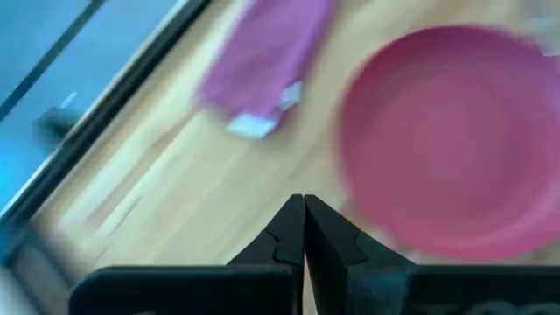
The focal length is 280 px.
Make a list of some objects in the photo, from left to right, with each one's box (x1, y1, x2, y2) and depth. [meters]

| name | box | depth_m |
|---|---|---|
| purple cloth | [200, 0, 337, 119] | 0.370 |
| pink plate | [339, 26, 560, 261] | 0.318 |

